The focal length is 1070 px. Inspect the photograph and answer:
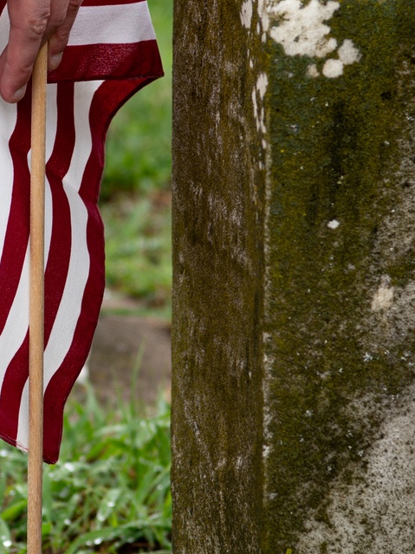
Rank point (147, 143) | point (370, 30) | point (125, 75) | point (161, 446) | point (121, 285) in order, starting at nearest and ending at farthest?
1. point (370, 30)
2. point (125, 75)
3. point (161, 446)
4. point (121, 285)
5. point (147, 143)

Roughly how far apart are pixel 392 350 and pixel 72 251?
0.62m

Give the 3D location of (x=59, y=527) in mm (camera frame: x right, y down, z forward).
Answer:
(-312, 527, 2246)

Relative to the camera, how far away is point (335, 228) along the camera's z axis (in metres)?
1.32

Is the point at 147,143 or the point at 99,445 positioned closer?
the point at 99,445

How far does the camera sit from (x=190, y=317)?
1.63m

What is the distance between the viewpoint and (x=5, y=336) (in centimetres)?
170

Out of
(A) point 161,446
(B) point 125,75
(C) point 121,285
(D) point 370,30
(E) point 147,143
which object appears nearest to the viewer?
(D) point 370,30

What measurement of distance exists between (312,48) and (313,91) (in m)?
0.05

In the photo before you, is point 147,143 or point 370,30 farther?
point 147,143

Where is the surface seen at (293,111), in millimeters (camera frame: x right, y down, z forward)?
(102, -197, 1285)

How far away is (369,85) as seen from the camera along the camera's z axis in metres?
1.30

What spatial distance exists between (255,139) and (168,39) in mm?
3819

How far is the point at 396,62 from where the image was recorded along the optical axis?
1.30 metres

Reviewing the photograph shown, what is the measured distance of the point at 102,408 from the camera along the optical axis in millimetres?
2748

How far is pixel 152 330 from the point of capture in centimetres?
321

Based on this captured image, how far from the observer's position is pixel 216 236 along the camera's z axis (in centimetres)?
149

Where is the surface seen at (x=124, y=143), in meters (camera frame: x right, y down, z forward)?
(-0.33, -0.53, 4.25)

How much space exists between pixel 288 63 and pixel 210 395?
51 cm

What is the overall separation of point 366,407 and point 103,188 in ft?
9.07

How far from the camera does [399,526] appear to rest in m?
1.37

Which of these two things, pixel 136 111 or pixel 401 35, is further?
pixel 136 111

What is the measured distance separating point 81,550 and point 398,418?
1072 mm
